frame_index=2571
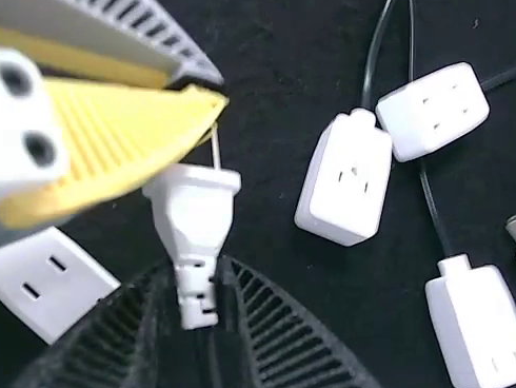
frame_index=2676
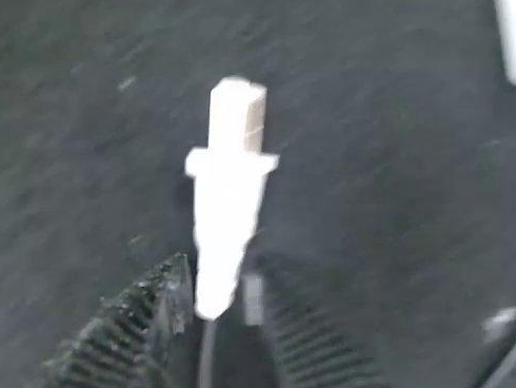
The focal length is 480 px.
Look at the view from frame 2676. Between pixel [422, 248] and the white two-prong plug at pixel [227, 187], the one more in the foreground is the white two-prong plug at pixel [227, 187].
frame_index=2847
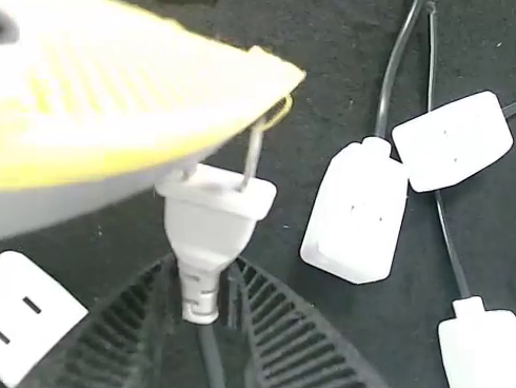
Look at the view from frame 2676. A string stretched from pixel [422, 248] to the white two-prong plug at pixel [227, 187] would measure 0.062 m.
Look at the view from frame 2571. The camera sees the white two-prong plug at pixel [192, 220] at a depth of 0.115 m.
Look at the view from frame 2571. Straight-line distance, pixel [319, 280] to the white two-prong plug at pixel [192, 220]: 0.105 m.
